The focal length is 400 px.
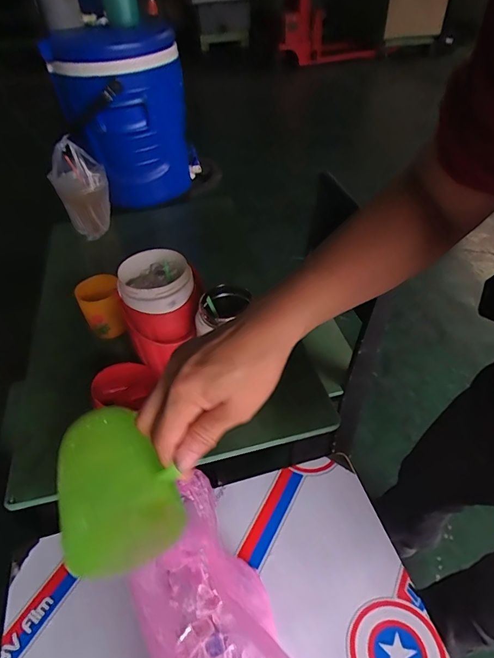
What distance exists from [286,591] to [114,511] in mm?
335

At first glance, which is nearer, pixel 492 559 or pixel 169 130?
pixel 492 559

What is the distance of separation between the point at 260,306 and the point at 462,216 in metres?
0.194

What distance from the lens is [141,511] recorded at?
0.982 ft

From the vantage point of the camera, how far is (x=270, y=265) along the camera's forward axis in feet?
6.680

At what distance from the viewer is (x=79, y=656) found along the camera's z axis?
1.561ft

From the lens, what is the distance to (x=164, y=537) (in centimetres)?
30.0

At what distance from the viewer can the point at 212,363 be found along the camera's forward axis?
255 mm

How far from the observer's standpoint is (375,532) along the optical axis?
57.0 cm

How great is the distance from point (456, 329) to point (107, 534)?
4.995 ft

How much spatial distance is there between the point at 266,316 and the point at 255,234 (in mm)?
1726

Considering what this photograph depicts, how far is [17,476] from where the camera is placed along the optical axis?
0.565 m

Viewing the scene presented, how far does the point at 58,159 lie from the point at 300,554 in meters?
0.930

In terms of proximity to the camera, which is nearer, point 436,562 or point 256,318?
point 256,318

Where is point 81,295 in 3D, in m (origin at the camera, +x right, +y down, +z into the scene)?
(-0.315, -0.064, 0.767)

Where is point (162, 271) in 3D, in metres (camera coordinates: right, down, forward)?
(-0.134, -0.091, 0.640)

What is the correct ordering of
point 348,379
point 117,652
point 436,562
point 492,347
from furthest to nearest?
point 492,347, point 436,562, point 348,379, point 117,652

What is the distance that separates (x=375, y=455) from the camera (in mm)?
1268

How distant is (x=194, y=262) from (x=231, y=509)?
1261 mm

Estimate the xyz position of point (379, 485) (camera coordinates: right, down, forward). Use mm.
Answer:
(401, 472, 1218)

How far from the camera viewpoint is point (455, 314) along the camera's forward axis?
150.9 cm

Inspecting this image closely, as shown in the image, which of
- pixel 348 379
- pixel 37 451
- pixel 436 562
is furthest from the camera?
pixel 436 562

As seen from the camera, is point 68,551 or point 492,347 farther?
point 492,347
